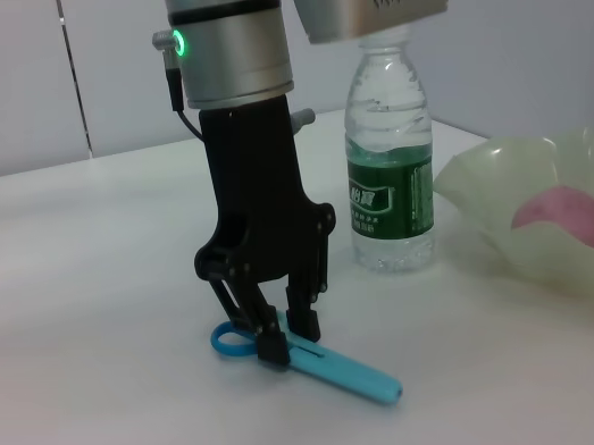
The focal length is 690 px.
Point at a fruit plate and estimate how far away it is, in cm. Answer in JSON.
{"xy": [494, 177], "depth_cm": 54.0}
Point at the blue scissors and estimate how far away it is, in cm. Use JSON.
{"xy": [315, 360], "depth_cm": 38.2}
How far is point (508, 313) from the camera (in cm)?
42.2
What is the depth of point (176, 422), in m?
0.36
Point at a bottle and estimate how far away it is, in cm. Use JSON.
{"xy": [387, 126], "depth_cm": 44.8}
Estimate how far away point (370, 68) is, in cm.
45.1
